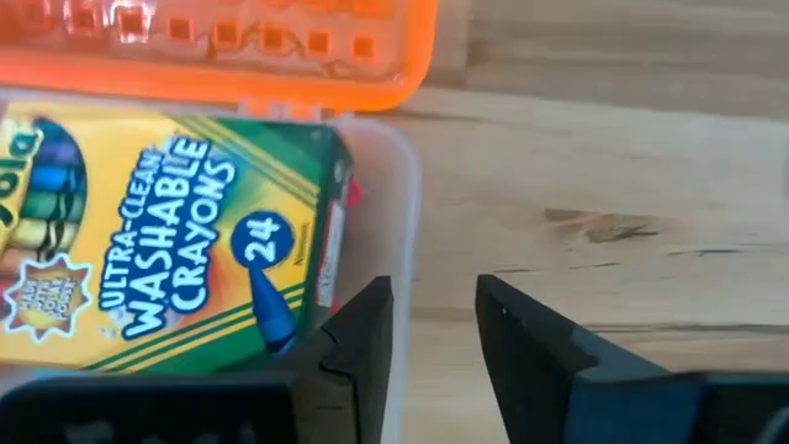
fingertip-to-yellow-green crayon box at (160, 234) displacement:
7.1 centimetres to the left, 1.8 centimetres up and 0.4 centimetres back
